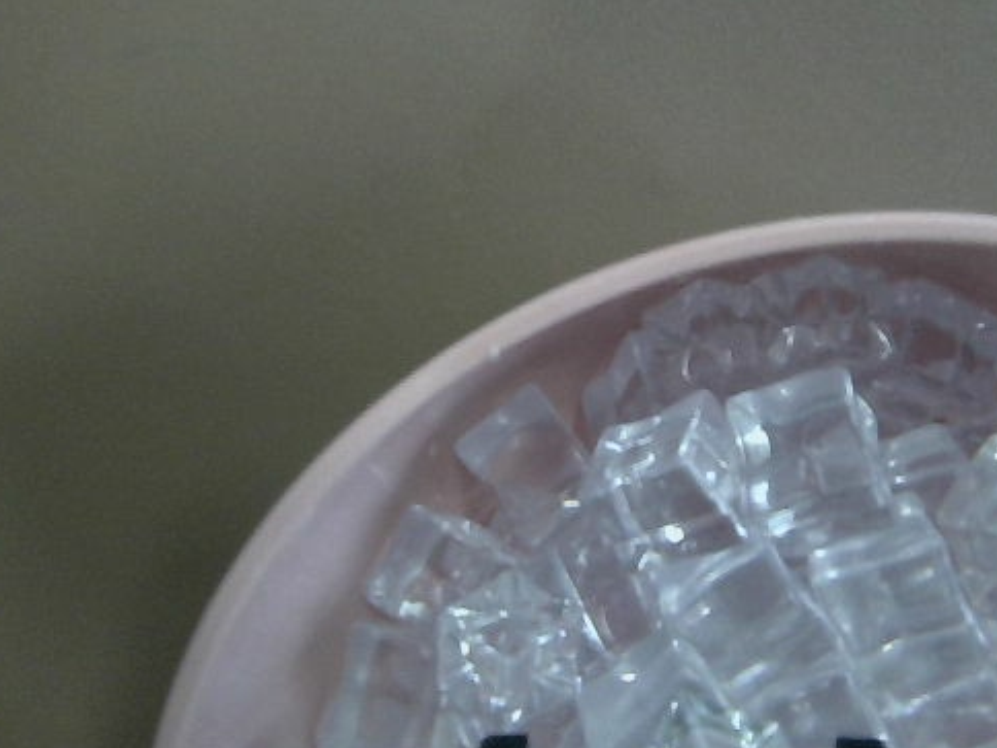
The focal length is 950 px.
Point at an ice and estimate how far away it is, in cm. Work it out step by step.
Location: (439, 557)
Edge pixels: (415, 618), (467, 522)
Size in pixels = √((467 − 415)² + (618 − 522)²) = 109 px
Real size ≈ 1.9 cm
Depth = focal length × real size / size in pixels = 950 × 1.9 / 109 = 16.6 cm
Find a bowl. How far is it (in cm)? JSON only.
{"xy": [260, 666], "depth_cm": 14.8}
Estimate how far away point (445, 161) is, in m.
0.210
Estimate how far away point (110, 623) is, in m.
0.227
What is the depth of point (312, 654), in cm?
16.9
